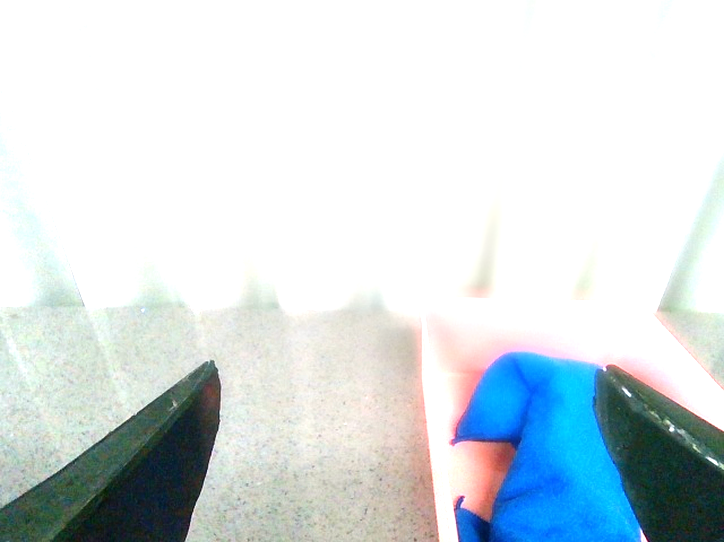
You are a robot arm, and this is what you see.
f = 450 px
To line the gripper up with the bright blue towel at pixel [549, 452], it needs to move 14.4 centimeters right.
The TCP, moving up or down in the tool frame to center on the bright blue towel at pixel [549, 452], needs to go 23.8 centimeters down.
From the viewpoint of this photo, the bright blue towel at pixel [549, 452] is 36.6 centimeters away.
